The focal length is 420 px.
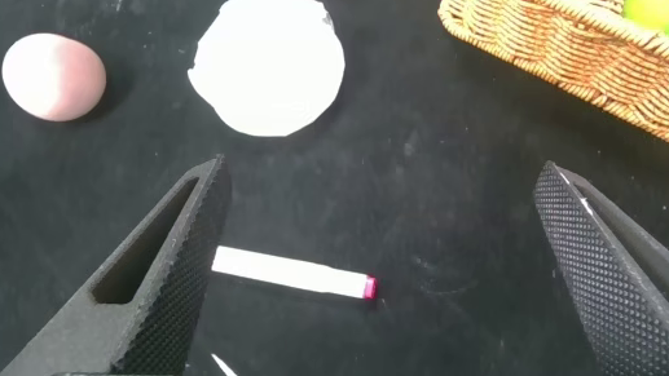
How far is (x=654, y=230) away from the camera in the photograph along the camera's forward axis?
0.737 feet

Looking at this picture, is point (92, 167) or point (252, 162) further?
point (92, 167)

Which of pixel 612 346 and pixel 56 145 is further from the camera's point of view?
pixel 56 145

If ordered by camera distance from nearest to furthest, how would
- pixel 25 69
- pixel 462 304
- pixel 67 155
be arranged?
pixel 462 304, pixel 25 69, pixel 67 155

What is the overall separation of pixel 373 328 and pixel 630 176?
0.574 feet

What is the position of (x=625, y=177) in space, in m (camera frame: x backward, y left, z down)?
(-0.237, -0.170, -0.006)

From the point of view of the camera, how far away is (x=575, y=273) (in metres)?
0.100

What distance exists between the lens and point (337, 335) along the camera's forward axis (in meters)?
0.249

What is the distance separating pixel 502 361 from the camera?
22.3cm

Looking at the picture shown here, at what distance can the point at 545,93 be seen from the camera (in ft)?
0.868

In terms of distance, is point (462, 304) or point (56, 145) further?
point (56, 145)

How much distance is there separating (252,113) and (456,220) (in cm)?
15.7

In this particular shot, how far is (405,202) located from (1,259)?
30.7 centimetres

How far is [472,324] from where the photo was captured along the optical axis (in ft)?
0.762

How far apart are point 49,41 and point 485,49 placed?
323 mm

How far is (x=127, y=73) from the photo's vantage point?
0.356 metres

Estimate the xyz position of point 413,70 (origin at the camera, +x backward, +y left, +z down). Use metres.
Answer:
(-0.293, -0.056, -0.082)

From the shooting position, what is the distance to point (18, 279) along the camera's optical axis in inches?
12.45

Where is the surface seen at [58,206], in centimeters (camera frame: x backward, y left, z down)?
(-32.9, 21.1, 1.4)

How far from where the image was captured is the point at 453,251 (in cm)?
24.8

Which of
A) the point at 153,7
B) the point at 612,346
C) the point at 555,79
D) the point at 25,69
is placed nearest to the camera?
the point at 612,346

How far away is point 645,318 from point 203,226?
96 millimetres
